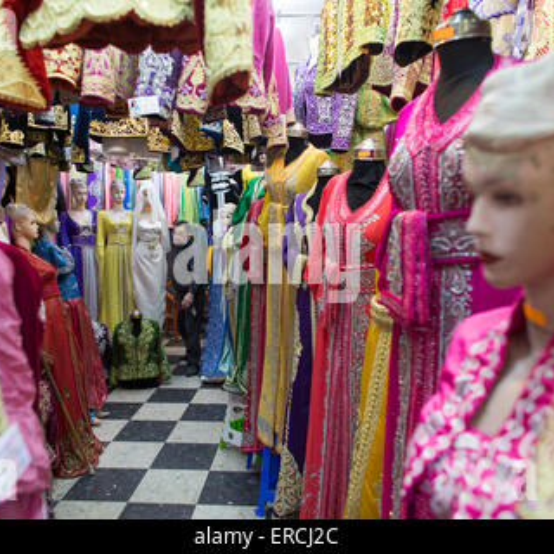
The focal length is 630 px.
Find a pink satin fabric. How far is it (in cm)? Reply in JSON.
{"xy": [4, 357], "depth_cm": 103.2}
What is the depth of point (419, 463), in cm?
95.5
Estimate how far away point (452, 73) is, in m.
1.394
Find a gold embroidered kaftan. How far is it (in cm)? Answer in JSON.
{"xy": [279, 288], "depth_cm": 265.8}
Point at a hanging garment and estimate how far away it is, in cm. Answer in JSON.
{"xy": [428, 270], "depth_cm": 136.0}
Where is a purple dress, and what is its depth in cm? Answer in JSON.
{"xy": [300, 362], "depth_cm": 229.4}
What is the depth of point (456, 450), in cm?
92.0
